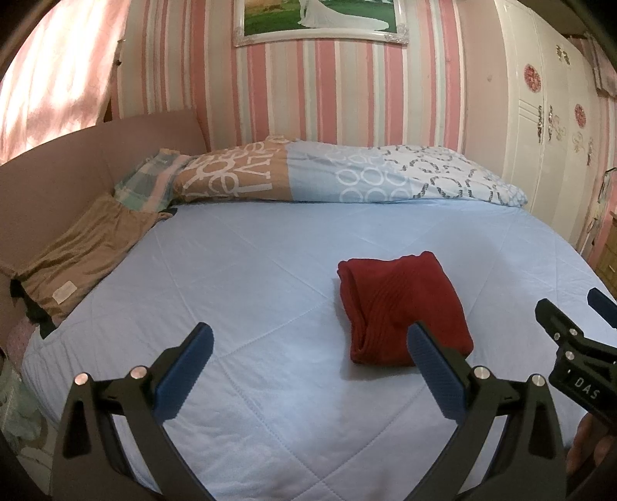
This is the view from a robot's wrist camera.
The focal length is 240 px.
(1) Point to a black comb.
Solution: I can't spot any black comb.
(2) What distance is the blue bed at pixel (251, 278) from the camera at? [mm]
Solution: 539 millimetres
(3) At which pixel can you see the folded red garment, and how far away, in mm?
Solution: (405, 304), 358 millimetres
